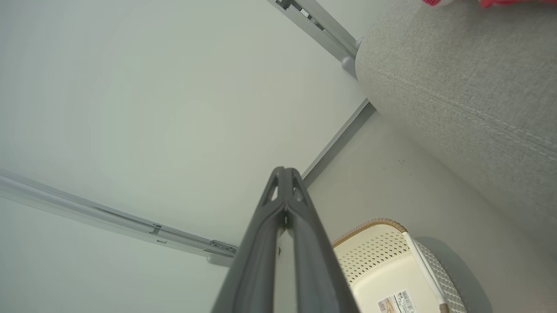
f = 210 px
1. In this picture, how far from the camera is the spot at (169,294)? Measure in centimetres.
73.5 centimetres.
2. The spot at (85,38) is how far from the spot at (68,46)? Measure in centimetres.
5.6 centimetres.
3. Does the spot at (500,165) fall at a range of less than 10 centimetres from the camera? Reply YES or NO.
NO.
